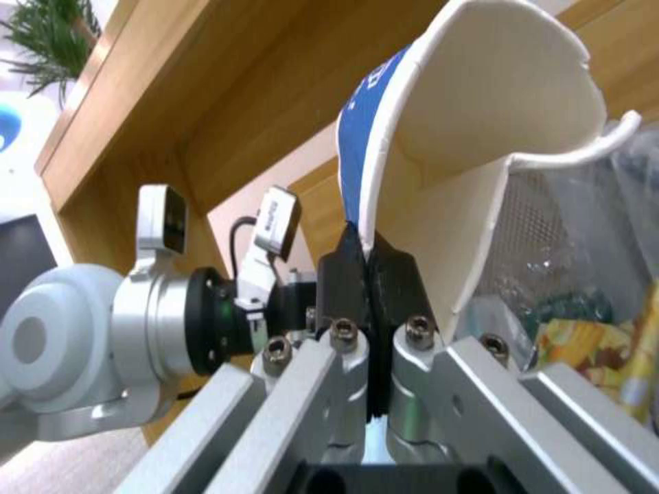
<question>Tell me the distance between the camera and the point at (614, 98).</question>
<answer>I'd say 29.7 centimeters.</answer>
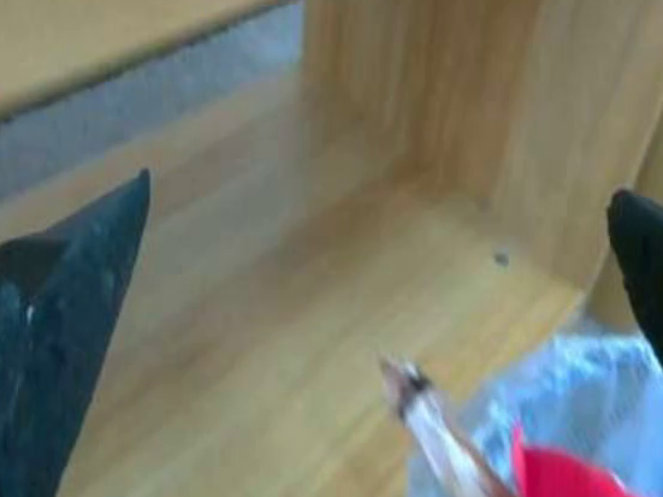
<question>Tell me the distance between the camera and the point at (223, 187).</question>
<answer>I'd say 57.4 centimeters.</answer>
